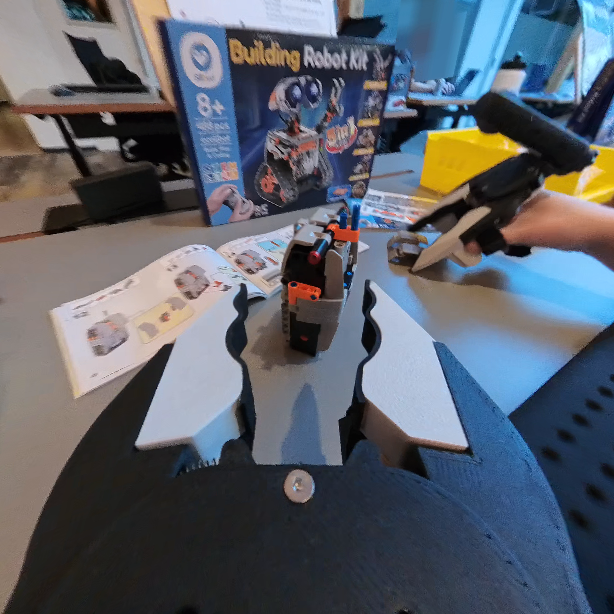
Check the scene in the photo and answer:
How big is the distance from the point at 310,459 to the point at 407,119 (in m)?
2.788

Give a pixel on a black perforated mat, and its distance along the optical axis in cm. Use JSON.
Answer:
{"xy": [581, 432], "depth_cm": 17.1}

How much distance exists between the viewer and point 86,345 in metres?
0.232

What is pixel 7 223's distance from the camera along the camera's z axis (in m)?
0.396

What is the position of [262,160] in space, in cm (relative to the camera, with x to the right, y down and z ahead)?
(-6.7, -22.0, 38.5)

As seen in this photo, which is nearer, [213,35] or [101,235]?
[213,35]

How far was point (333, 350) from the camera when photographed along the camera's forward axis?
0.241 m

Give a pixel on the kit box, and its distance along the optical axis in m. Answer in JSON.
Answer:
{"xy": [282, 126], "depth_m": 0.369}

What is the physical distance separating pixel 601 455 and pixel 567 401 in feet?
0.122

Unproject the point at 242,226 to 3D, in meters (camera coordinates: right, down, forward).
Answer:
(-0.105, -0.130, 0.419)

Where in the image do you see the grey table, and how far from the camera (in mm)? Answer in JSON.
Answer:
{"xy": [465, 332], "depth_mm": 264}

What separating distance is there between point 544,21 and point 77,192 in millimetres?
8228

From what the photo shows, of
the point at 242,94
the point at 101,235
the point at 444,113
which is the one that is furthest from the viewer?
the point at 444,113

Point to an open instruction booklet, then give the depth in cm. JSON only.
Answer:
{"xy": [149, 305], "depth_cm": 26.6}

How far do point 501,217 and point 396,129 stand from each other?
261.6cm

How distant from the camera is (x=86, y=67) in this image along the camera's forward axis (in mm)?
1582

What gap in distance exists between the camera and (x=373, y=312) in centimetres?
10.5

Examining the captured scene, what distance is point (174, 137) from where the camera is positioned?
71.65 inches

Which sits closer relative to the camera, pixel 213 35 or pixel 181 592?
pixel 181 592

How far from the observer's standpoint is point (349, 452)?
175 mm

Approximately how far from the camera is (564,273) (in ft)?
1.151
